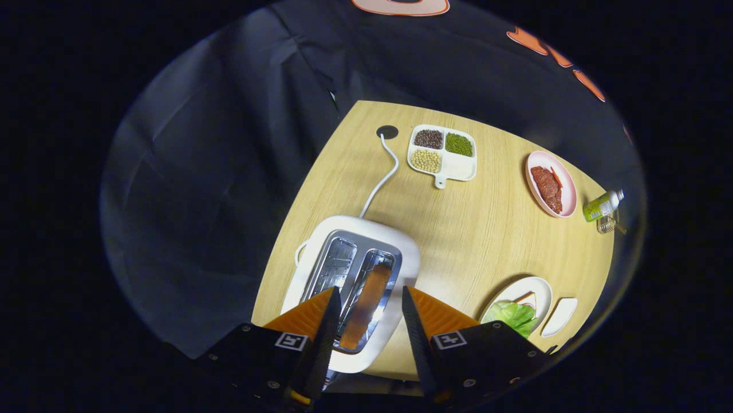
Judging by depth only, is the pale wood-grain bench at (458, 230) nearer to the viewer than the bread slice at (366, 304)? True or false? false
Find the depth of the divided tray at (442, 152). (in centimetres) 37.9 centimetres
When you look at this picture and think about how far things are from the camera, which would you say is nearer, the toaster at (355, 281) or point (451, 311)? point (451, 311)
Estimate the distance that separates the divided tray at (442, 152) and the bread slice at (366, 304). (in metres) 0.375 metres
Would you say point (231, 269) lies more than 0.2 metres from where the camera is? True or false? true
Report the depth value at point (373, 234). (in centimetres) 19.4 centimetres
